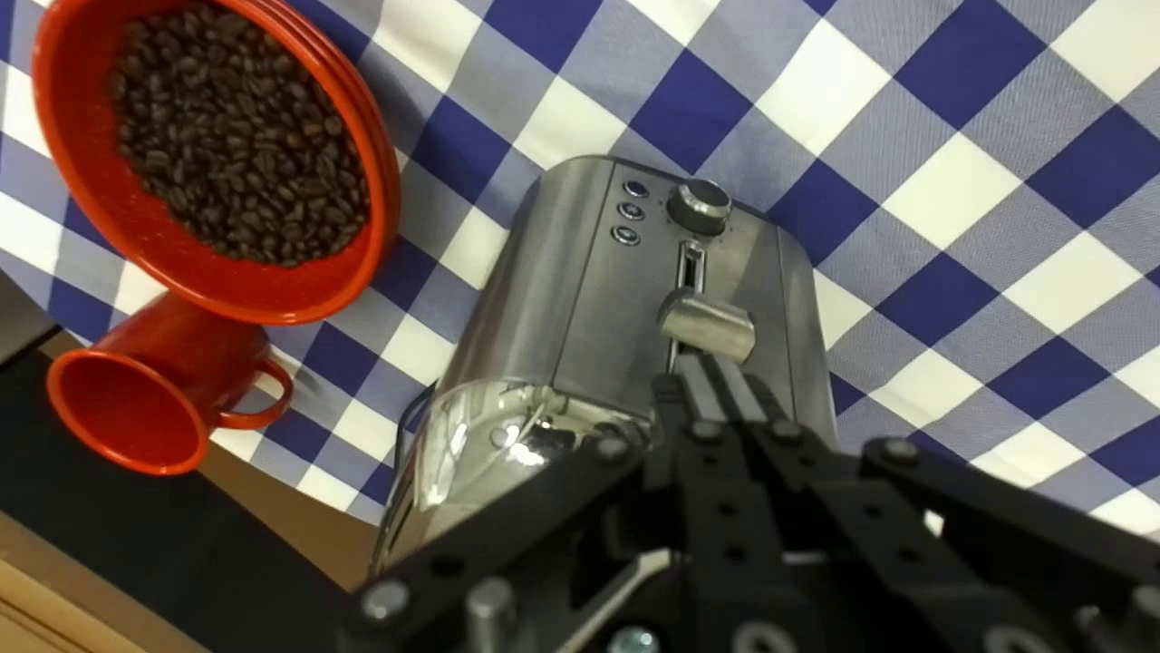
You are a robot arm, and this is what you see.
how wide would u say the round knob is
It measures about 2.6 centimetres.

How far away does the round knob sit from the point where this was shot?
Its depth is about 28.2 centimetres.

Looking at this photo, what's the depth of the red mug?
Estimated at 37.9 centimetres.

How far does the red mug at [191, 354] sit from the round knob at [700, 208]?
Looks like 29.7 centimetres.

